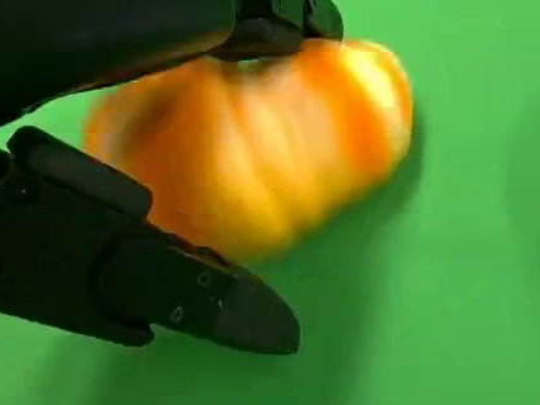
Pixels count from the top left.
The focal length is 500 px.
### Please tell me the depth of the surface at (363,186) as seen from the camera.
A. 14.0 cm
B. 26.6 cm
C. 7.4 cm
A. 14.0 cm

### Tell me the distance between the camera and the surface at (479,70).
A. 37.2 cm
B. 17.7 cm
B. 17.7 cm

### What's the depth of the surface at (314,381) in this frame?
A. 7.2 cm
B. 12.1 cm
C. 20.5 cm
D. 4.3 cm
B. 12.1 cm

